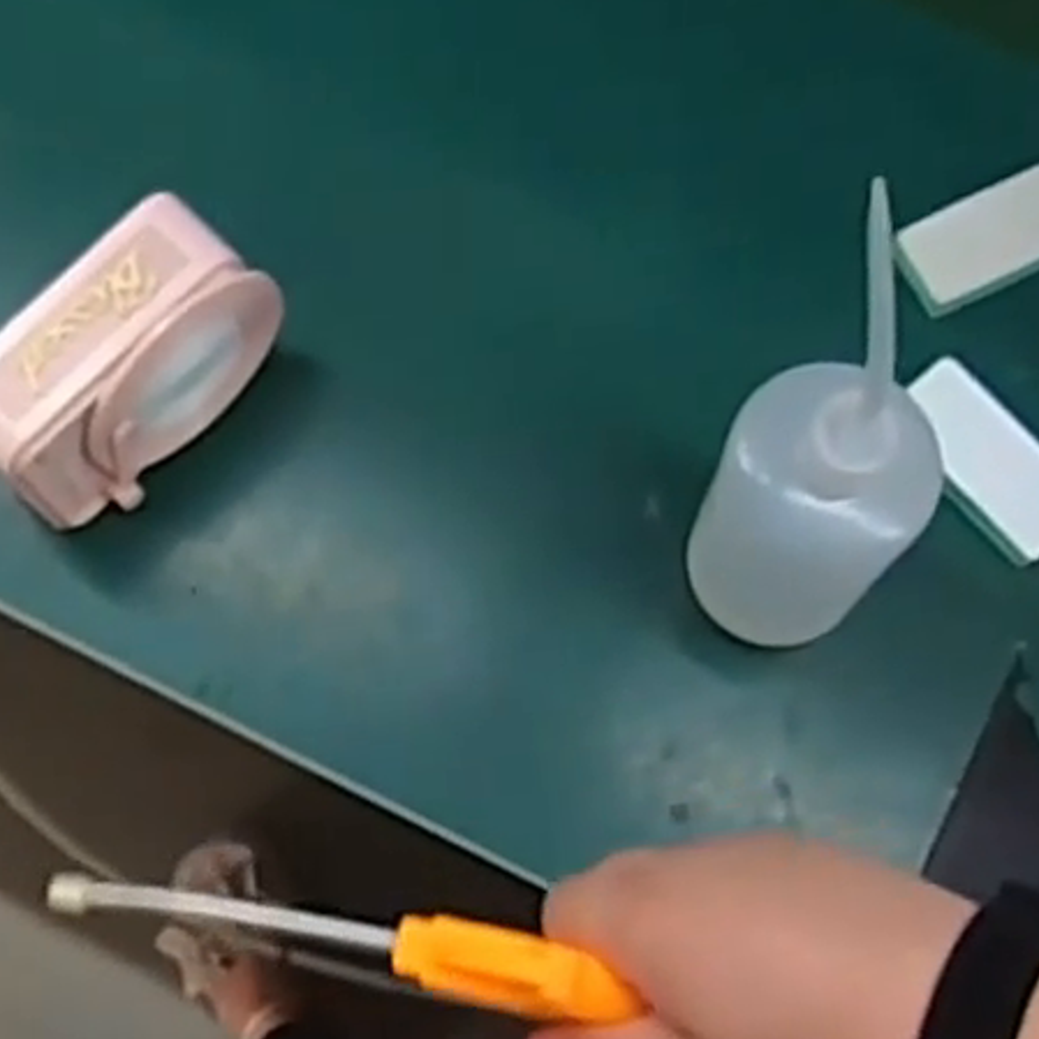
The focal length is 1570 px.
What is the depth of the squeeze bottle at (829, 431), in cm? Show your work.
Edges: (893, 229), (688, 584)
Real size ~ 14.8 cm
Size in the image = sqrt((893 - 688)**2 + (584 - 229)**2) = 410 px
Distance from the camera = focal length * real size / size in the image = 1570 * 14.8 / 410 = 56.7 cm
